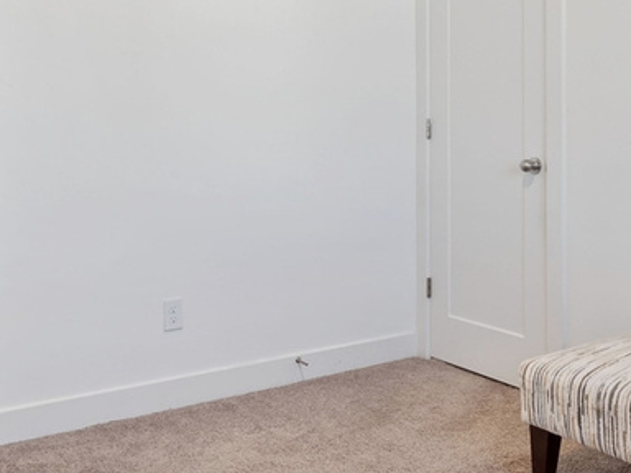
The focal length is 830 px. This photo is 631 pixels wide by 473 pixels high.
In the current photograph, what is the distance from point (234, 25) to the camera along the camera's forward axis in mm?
3219

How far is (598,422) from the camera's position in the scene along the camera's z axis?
2161 millimetres

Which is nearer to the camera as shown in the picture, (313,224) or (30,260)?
(30,260)

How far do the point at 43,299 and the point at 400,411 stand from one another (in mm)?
1321

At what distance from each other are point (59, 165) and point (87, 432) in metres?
0.92

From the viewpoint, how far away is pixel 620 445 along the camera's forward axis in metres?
2.13

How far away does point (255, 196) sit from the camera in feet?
11.0

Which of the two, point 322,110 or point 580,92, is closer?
point 580,92

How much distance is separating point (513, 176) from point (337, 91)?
84 centimetres

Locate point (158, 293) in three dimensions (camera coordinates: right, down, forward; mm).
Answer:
(-577, 197, 3150)

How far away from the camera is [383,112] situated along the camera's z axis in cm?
365

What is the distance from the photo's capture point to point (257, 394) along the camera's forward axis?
3.34 m

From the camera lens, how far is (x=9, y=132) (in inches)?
110

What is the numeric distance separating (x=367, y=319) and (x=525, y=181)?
3.16 ft

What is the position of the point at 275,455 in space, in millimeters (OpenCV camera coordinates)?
(-121, 678, 2727)

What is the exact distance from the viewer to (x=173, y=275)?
3.18 m

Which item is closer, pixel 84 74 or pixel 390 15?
pixel 84 74

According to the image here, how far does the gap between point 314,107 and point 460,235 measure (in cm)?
84

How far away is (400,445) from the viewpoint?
9.13 ft

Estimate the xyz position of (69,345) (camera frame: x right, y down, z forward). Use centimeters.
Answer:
(-85, 36, 298)

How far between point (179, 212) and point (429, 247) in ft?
3.88
